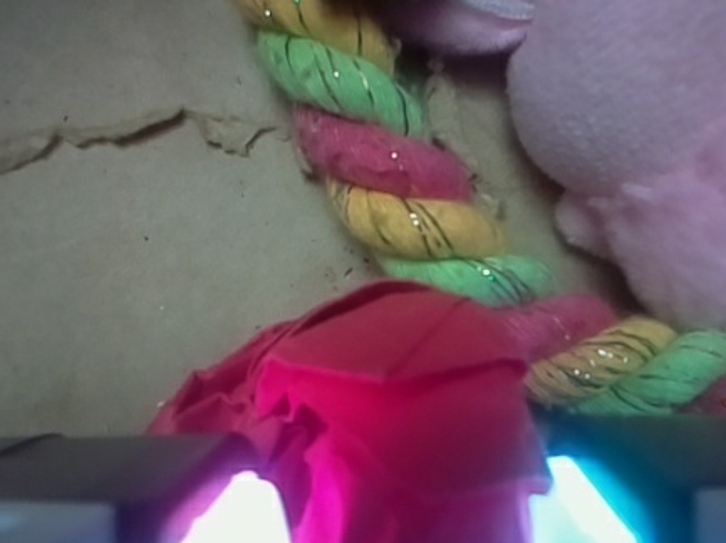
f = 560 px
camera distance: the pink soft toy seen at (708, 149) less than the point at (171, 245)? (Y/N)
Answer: Y
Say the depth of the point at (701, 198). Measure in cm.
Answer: 6.4
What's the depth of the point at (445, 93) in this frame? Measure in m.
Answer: 0.086
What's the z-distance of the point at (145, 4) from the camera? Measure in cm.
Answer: 8.4
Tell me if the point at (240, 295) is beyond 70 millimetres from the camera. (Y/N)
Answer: Y
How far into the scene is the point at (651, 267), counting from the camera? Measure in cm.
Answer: 7.2
